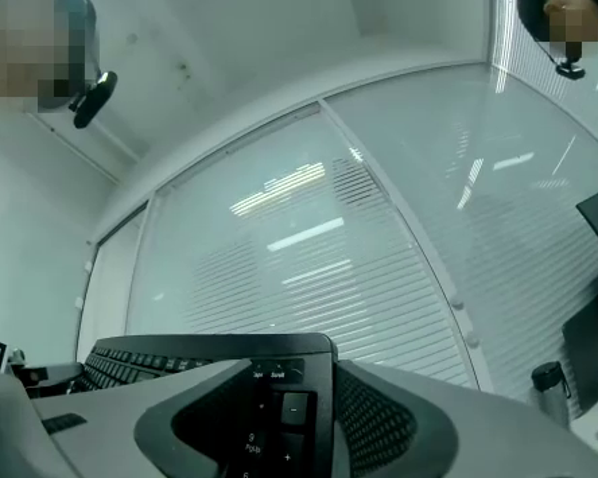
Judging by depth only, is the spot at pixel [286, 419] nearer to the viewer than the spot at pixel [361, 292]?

yes

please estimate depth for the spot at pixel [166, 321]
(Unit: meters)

Its depth is about 0.660 meters.

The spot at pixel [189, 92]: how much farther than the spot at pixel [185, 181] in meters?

Close to 0.395 meters.

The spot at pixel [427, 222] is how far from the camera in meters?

Approximately 0.499 meters.

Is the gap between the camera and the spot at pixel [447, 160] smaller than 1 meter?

yes

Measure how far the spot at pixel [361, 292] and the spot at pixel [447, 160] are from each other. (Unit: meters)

About 0.527 meters.

